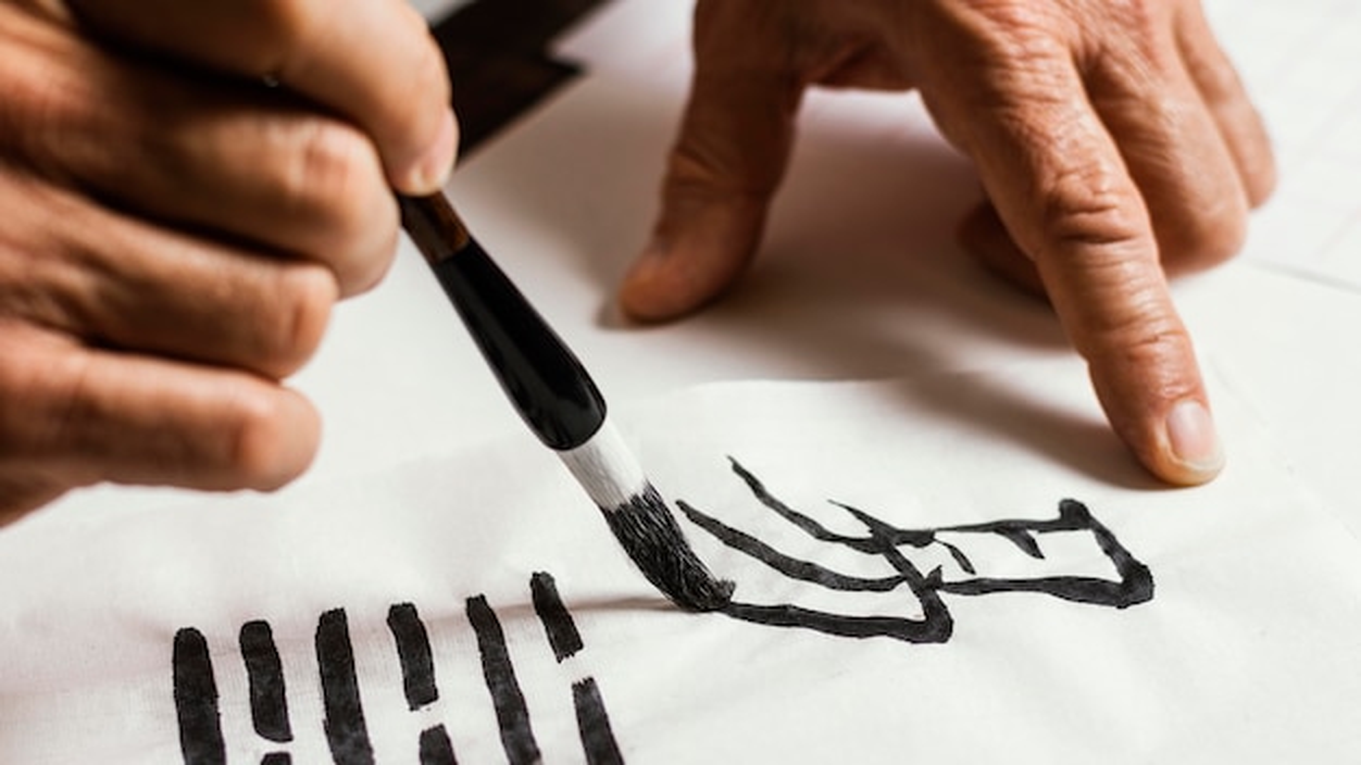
Which is further into the scene, pixel (x=957, y=318) or the paintbrush at (x=559, y=403)?
=> pixel (x=957, y=318)
Distance from the paintbrush at (x=559, y=403) to the ink-soaked bristles at (x=644, y=522) in metres? Just the number.
=> 0.034
How far does the ink-soaked bristles at (x=644, y=522) lie from the point of view of this shot in metres? Just the number.
=> 0.435
What's the range from the camera to pixel (x=1012, y=66) in metres? Just the number.
=> 0.496
What's the z-distance of pixel (x=146, y=533) from the camera in metres? Just the number.
=> 0.465
Between pixel (x=448, y=470) and pixel (x=146, y=533), how far is it in metres? Just the number.
=> 0.057
What is the true 3D distance from pixel (x=957, y=318) to pixel (x=1012, y=66) in metres? Just the number.
=> 0.057
